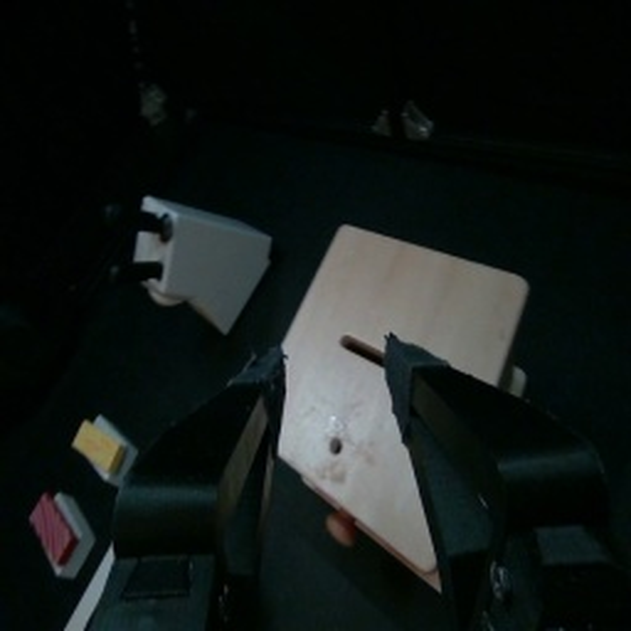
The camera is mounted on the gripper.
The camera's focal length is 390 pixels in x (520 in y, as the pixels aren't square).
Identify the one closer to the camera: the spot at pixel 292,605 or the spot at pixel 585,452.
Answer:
The spot at pixel 585,452
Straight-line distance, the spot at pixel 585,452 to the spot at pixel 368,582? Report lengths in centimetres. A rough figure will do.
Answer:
25 centimeters
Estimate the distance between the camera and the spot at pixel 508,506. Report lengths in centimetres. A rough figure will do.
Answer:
7 centimeters
